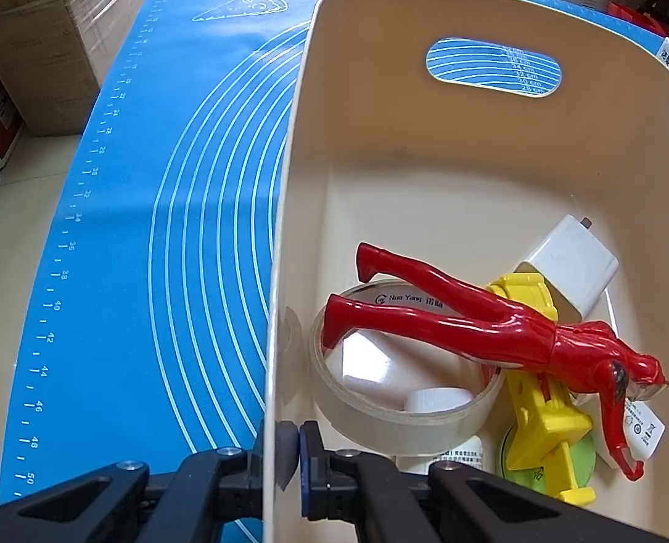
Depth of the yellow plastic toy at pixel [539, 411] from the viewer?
6.1 in, roughly.
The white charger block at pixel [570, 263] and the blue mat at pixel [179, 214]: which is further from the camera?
The blue mat is further away.
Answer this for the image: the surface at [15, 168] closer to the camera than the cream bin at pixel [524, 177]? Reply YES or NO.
NO
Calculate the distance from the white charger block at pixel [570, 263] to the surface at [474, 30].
It comes to 5.2 in.
